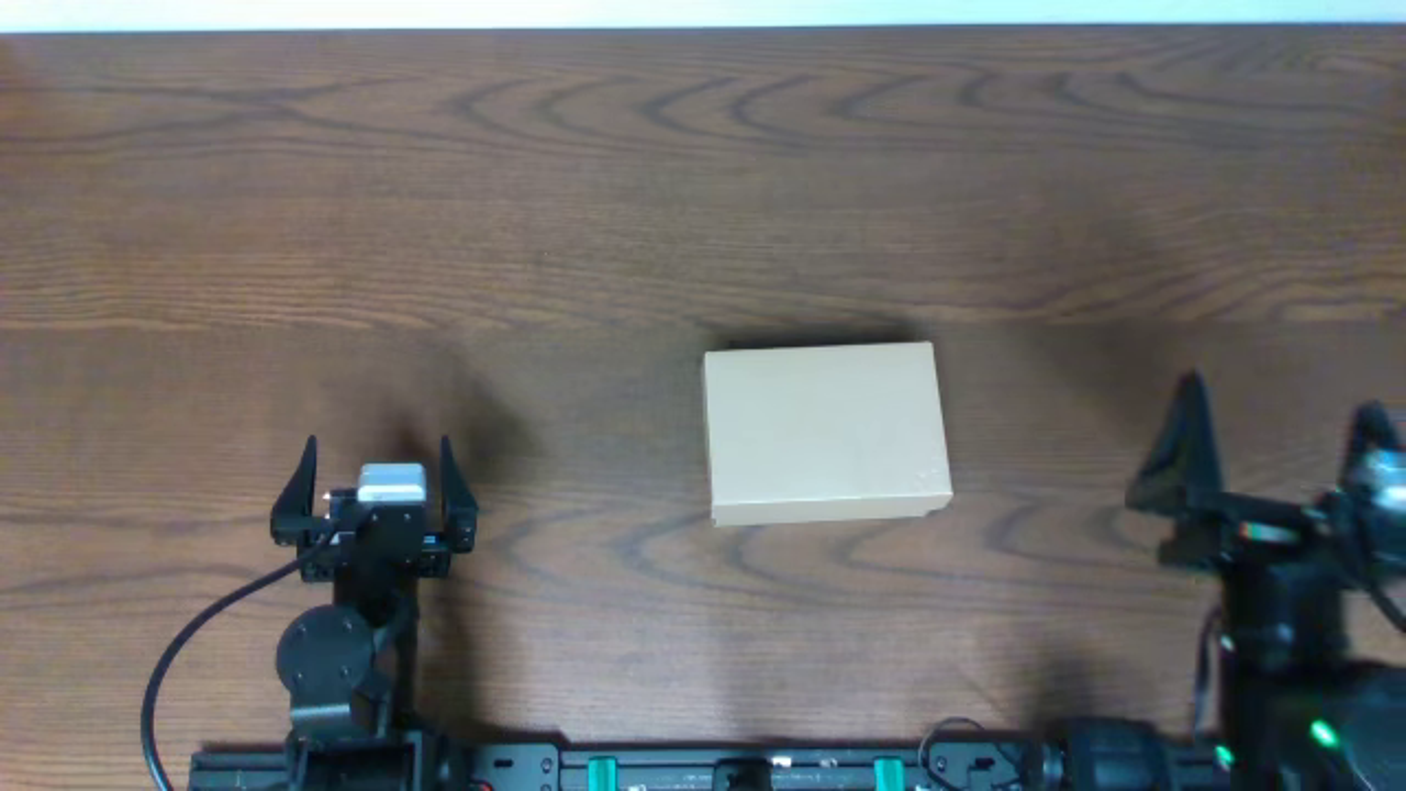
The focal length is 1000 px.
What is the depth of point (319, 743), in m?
0.627
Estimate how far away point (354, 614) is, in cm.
59.8
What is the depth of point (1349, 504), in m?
0.541
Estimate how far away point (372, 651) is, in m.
0.588
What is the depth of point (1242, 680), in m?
0.482
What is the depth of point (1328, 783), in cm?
41.6
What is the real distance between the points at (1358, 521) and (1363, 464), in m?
0.032
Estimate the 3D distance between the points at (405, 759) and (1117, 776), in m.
0.470
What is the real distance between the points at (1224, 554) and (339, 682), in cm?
48.3
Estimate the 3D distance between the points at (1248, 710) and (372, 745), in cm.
50.9
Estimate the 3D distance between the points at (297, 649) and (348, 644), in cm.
2.9
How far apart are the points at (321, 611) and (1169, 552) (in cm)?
47.9
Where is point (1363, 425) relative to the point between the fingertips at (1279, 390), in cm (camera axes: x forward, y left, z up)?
-0.2, -4.4, -1.9
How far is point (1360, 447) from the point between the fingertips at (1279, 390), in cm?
5.3
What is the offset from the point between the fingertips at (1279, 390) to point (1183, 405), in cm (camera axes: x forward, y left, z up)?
-0.3, 5.4, -0.8
